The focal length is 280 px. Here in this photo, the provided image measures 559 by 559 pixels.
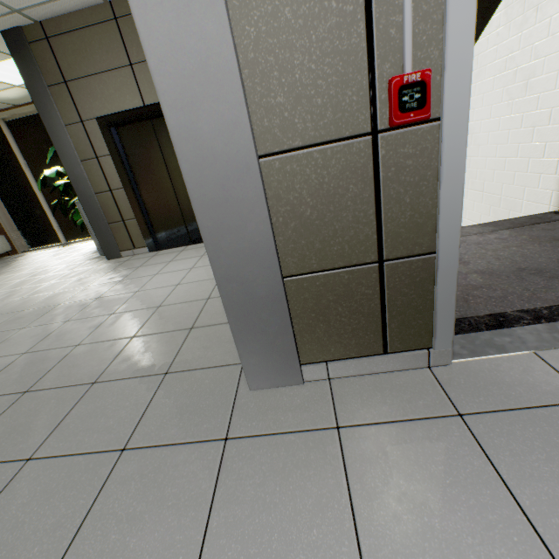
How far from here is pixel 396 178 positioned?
1.07 metres

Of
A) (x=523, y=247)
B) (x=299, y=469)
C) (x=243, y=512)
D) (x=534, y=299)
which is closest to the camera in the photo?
(x=243, y=512)

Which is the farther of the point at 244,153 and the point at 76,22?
the point at 76,22

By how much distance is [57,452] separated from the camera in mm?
1367

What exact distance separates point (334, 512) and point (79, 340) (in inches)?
95.2

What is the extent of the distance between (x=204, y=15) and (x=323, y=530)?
166cm

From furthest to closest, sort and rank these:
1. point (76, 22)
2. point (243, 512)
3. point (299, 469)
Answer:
point (76, 22) → point (299, 469) → point (243, 512)

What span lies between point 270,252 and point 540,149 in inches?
153

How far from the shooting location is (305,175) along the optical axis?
3.53ft

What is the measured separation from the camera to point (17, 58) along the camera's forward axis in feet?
12.6

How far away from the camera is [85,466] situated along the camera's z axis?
1.27 metres

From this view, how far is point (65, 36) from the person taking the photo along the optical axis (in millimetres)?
3738

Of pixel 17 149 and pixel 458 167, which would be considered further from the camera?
pixel 17 149

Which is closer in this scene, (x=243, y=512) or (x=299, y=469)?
(x=243, y=512)

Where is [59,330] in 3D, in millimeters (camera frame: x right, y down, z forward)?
(-2095, 487, 2666)

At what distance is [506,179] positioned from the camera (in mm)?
3777

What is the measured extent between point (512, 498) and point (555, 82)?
13.1ft

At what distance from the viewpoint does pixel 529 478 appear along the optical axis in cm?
91

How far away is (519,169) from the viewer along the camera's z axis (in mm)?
3533

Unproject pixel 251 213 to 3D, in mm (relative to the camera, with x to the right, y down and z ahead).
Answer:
(-113, -262, 1110)

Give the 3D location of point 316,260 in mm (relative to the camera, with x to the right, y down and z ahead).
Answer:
(161, -82, 1214)

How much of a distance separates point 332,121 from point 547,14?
3.82 meters

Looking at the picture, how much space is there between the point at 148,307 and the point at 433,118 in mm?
2706
